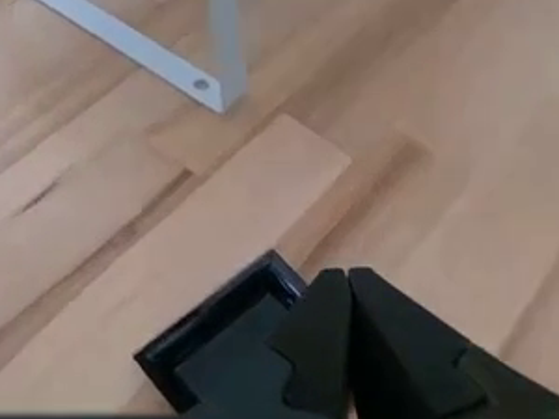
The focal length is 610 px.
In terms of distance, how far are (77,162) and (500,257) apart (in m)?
0.186

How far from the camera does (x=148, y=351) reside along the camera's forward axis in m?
0.218

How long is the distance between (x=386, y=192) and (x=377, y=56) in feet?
0.269

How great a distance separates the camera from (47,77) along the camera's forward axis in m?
0.295

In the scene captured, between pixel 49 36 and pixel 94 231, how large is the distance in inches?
4.76

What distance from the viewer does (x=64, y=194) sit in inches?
10.27

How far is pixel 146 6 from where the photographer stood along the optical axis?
0.321 metres

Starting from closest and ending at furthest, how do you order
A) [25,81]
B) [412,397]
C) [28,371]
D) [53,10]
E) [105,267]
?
1. [412,397]
2. [28,371]
3. [105,267]
4. [25,81]
5. [53,10]

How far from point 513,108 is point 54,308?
0.223 m

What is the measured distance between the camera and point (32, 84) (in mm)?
293

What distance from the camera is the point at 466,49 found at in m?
0.308

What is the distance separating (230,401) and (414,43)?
280mm

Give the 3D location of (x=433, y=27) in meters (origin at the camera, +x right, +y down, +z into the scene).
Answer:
(0.082, -0.097, 0.316)

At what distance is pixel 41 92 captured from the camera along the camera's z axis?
0.290m

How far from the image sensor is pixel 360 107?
0.287 meters

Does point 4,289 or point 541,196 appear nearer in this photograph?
point 4,289

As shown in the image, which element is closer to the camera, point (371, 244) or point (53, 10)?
point (371, 244)

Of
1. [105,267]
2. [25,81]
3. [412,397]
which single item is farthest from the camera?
[25,81]

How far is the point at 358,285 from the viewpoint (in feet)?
0.316

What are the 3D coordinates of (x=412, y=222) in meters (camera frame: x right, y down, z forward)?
(0.056, 0.005, 0.255)

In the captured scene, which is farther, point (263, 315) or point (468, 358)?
point (263, 315)

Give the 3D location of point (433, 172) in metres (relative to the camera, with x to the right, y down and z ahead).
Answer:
(0.069, -0.017, 0.268)

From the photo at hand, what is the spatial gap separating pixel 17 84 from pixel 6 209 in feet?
0.233
